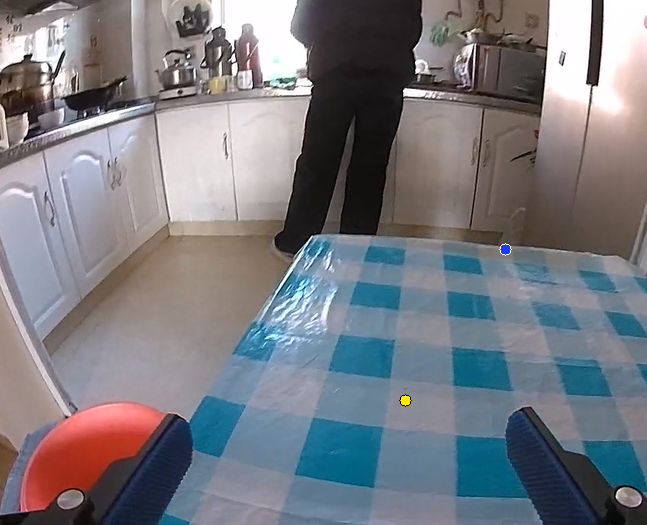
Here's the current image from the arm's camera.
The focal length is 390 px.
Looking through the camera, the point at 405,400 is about 30.2 cm away.
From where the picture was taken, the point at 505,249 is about 57.9 cm away.
